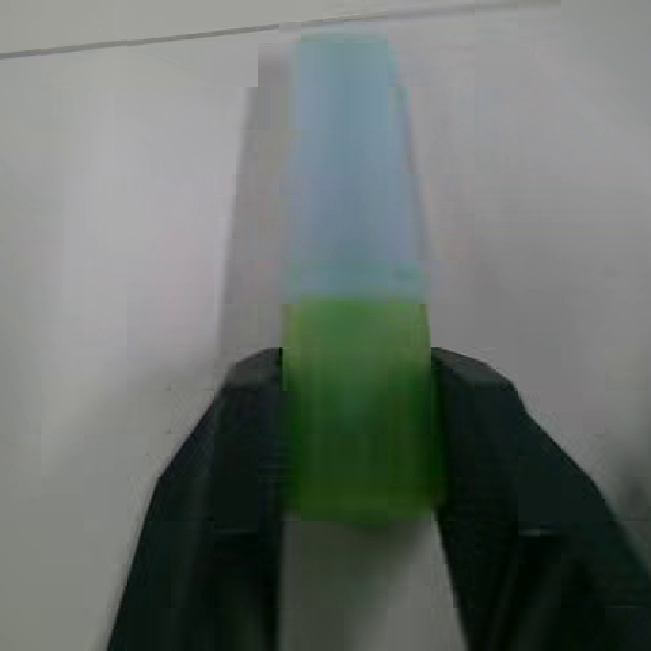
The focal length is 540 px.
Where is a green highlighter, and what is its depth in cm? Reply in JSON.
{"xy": [365, 446], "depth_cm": 8.1}
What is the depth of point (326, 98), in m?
0.121
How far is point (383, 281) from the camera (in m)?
0.093
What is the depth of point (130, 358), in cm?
11.1
